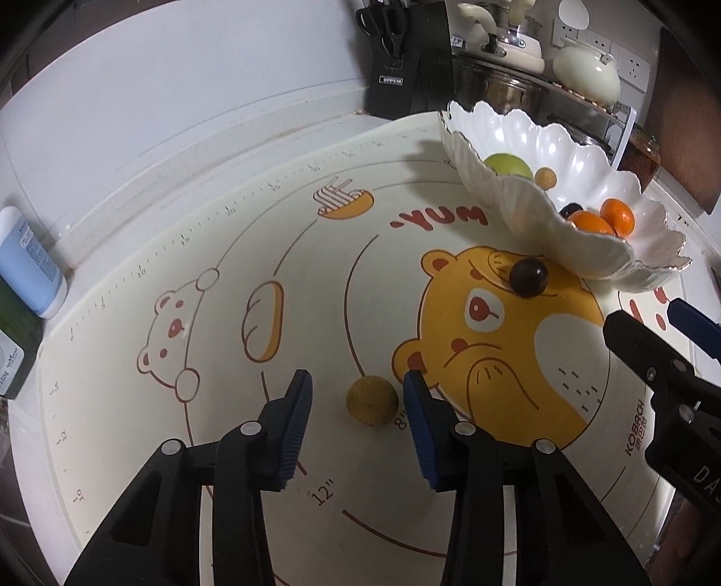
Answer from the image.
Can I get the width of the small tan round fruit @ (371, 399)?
Approx. 0.023m
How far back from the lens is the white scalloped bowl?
Approx. 0.243m
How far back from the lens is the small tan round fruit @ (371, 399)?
Approx. 0.112m
